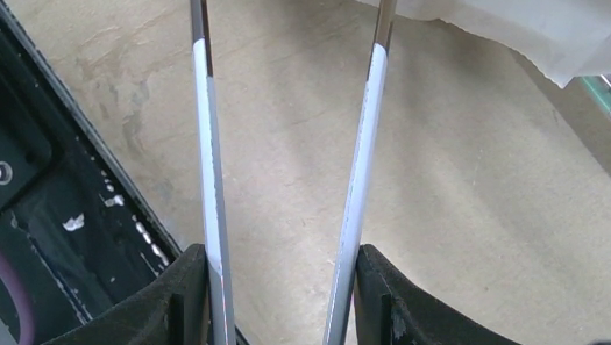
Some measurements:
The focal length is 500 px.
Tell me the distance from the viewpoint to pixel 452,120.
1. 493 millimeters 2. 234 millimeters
2
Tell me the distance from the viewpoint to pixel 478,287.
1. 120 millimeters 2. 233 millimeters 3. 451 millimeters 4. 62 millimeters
2
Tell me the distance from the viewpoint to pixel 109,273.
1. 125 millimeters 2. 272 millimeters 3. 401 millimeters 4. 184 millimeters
2
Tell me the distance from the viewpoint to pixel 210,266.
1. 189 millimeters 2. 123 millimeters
2
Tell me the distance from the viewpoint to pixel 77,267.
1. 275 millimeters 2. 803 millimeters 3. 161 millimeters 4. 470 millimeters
1
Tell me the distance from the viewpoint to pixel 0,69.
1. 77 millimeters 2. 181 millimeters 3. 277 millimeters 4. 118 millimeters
3
